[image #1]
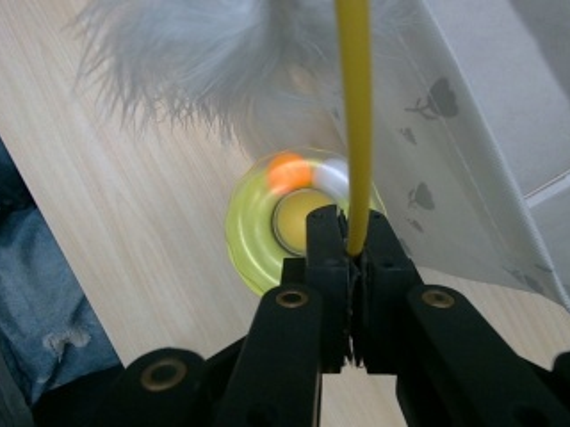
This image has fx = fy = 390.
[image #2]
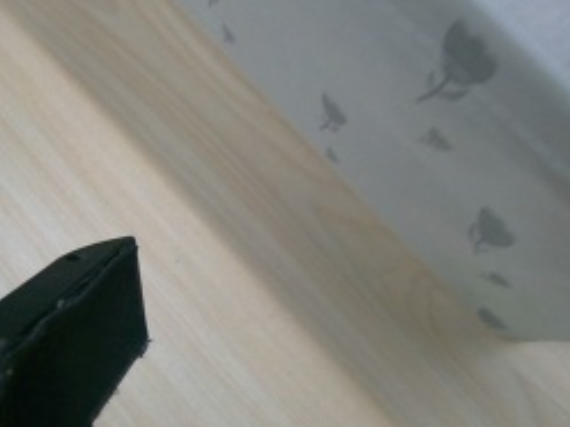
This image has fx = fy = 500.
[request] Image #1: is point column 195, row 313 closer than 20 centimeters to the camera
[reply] No.
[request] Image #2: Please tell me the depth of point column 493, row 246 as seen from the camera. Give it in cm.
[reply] 20.2 centimeters.
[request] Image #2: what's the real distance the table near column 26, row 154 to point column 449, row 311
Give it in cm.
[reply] 28.7 centimeters.
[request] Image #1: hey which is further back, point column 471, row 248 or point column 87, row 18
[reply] Point column 87, row 18.
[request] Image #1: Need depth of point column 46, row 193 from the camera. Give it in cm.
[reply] 34.8 centimeters.
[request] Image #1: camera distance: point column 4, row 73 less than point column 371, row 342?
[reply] No.
